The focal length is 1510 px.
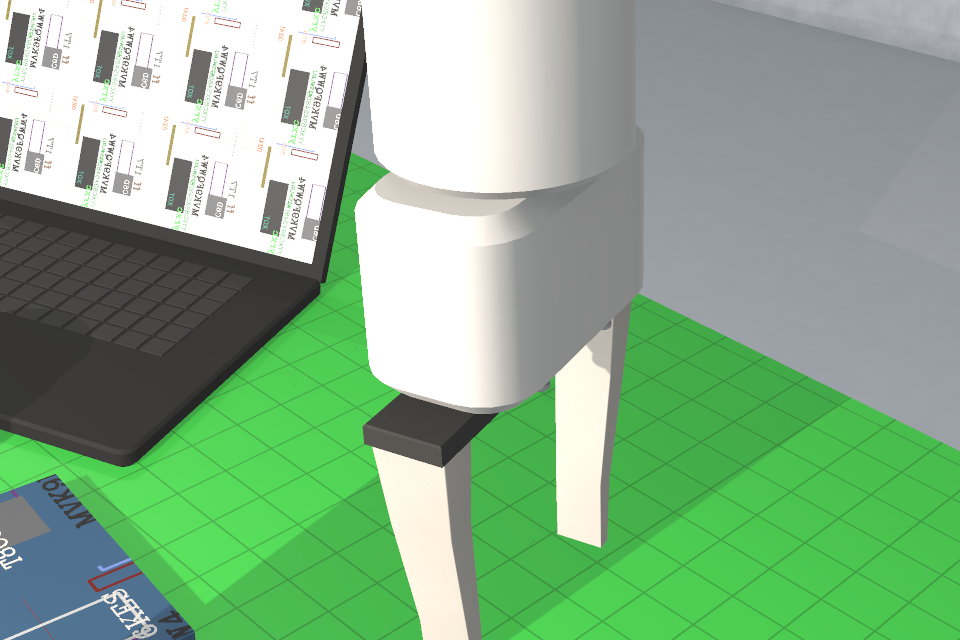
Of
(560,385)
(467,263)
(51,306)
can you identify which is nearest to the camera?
(467,263)

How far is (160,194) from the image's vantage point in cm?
107.7

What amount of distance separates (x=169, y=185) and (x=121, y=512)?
1.043 ft

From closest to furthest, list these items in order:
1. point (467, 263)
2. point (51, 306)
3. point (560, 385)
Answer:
point (467, 263)
point (560, 385)
point (51, 306)

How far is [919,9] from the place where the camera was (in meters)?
3.438

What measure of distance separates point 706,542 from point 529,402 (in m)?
0.162

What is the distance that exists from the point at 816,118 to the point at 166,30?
7.375ft

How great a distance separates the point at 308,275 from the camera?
104.1 centimetres

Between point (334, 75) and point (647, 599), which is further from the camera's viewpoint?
point (334, 75)

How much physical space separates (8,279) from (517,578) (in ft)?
1.432

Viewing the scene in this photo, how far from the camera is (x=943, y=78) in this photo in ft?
10.959

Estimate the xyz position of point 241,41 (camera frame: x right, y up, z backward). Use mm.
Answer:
(-165, 193, -1049)

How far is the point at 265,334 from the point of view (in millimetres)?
979

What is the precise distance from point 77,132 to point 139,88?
0.198ft

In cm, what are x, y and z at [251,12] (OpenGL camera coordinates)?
(-15.8, 21.3, -104.5)

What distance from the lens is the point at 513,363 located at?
0.348 m

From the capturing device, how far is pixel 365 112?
9.974ft

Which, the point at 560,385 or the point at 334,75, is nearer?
the point at 560,385

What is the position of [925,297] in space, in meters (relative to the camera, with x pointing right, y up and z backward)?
(0.729, 0.037, -2.473)

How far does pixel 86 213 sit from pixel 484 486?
16.18 inches

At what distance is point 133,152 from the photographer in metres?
1.083

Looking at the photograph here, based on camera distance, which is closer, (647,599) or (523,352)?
(523,352)

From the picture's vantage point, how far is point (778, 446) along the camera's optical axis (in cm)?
91.0
